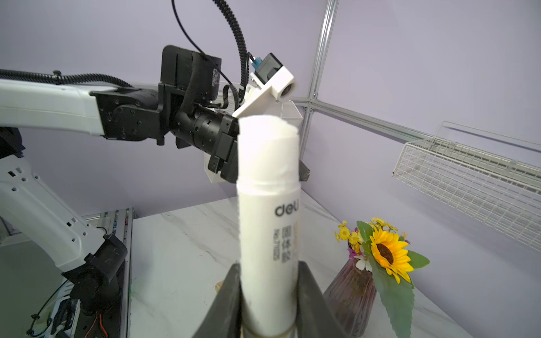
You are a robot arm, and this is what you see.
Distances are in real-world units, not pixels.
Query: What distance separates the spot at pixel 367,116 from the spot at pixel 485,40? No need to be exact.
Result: 29 centimeters
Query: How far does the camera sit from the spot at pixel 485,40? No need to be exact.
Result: 41 centimeters
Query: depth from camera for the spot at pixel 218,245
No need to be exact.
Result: 60 centimeters
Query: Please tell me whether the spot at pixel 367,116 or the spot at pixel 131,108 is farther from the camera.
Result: the spot at pixel 367,116
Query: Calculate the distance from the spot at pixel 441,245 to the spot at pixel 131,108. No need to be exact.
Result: 77 centimeters
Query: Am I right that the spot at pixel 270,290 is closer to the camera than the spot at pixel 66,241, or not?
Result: yes
